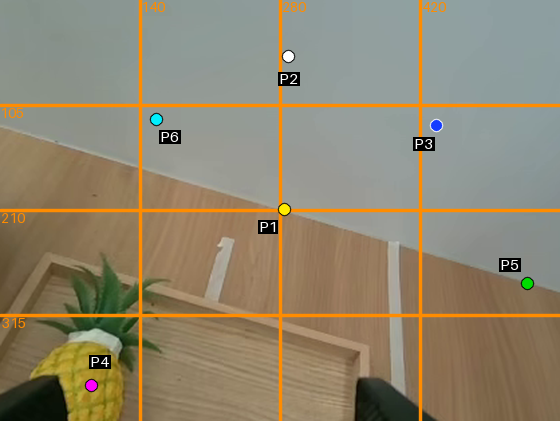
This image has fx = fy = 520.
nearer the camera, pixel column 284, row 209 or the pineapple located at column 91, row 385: the pineapple located at column 91, row 385
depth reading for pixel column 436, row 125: 45 cm
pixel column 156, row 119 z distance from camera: 48 cm
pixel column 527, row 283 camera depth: 55 cm
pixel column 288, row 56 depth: 43 cm
